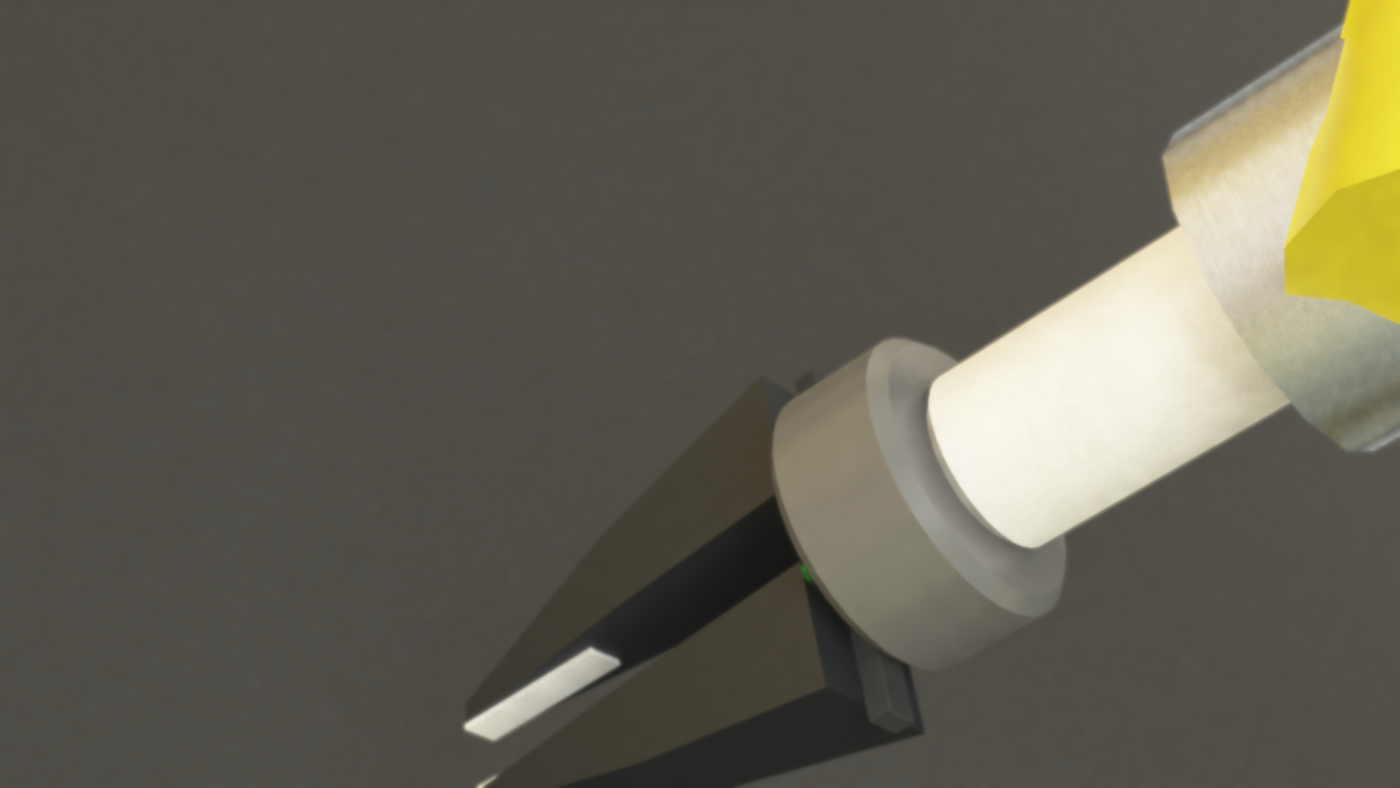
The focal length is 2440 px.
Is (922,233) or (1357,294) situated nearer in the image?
(1357,294)

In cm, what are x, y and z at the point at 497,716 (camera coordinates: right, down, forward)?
(-4.8, 7.6, 57.6)

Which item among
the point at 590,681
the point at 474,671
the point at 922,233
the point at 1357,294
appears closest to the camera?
the point at 1357,294

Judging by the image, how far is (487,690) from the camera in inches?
22.68

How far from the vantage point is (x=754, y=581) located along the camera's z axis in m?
0.549

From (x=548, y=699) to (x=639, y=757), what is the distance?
5.3 cm

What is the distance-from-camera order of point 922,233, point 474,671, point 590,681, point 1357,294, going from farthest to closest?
point 922,233, point 474,671, point 590,681, point 1357,294

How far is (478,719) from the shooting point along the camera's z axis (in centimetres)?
57.7

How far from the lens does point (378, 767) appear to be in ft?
2.351

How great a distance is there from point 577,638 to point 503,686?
0.027 meters

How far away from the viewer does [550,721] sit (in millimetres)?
723

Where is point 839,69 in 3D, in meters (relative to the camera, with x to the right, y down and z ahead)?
(0.048, -0.111, 0.838)

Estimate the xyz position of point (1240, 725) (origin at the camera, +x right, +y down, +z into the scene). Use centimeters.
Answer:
(15.9, 9.8, 72.0)

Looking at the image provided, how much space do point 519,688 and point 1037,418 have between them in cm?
15.5

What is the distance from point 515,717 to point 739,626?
0.085 m

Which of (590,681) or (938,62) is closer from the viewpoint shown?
(590,681)

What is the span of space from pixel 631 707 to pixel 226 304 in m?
0.312

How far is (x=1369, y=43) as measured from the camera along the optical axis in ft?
1.399

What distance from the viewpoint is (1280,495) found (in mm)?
757

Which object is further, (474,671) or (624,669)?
(474,671)

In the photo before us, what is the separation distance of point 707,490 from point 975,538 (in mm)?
73

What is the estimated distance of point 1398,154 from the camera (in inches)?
15.76

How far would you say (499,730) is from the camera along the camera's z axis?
22.89 inches
